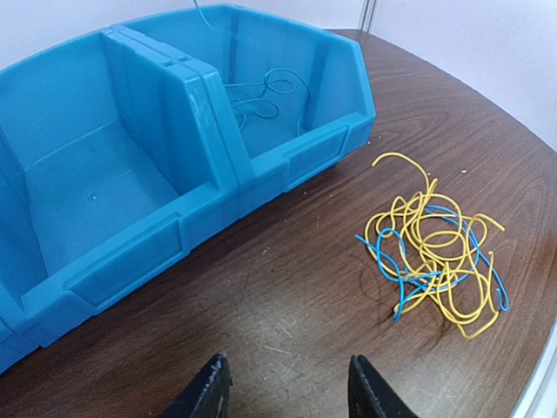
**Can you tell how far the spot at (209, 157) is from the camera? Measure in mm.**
154 mm, roughly.

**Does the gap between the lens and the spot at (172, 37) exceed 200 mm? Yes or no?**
Yes.

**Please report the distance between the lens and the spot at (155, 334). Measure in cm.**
The camera is 15.9 cm from the spot at (155, 334).

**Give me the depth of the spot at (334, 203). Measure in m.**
It's 0.245 m away.

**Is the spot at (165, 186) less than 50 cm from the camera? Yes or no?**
Yes.

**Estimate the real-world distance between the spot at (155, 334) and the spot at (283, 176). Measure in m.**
~0.134 m

